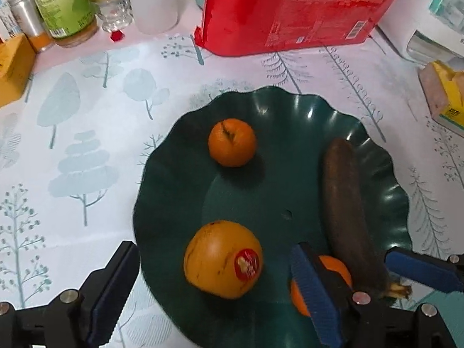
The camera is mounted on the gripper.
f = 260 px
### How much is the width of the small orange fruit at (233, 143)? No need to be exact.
approximately 0.04 m

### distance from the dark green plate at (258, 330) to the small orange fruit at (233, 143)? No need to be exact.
approximately 0.14 m

